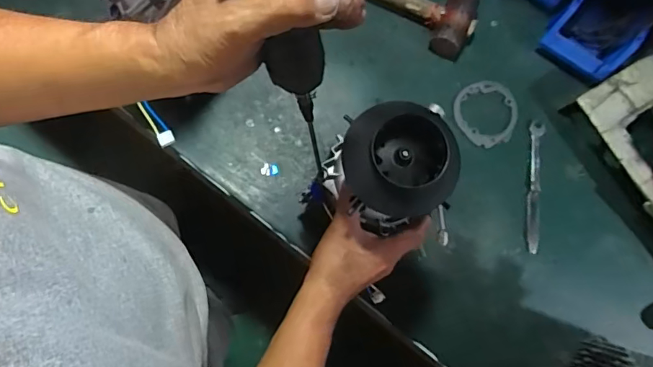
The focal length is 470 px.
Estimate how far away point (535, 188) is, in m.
0.727
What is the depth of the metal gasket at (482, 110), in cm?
75.3
